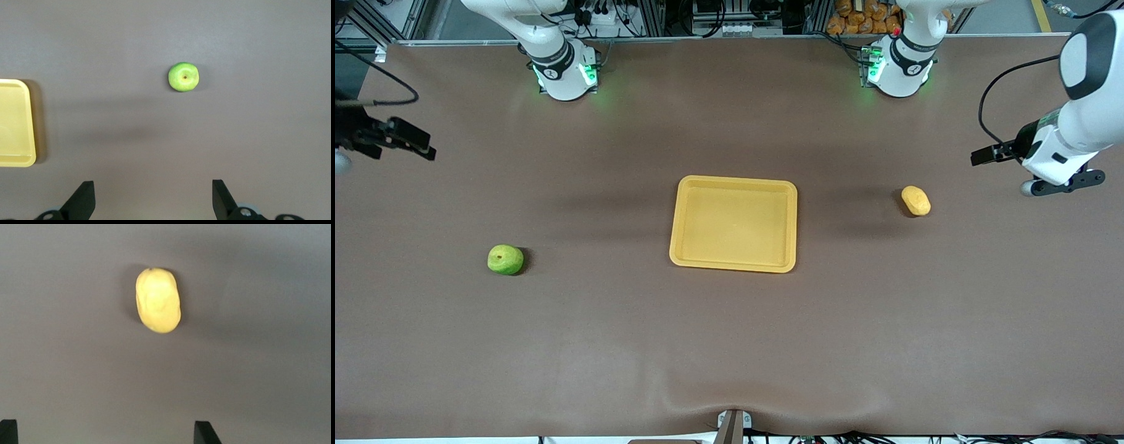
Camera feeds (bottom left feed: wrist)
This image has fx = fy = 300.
Q1. depth of the potato seen at x=158, y=299
No need to be exact.
A1. 354 millimetres

Q2. Edge to edge, how wide is the potato seen at x=158, y=299? No need to be exact.
A2. 55 millimetres

Q3. What's the physical length of the potato seen at x=158, y=299? No need to be exact.
A3. 84 millimetres

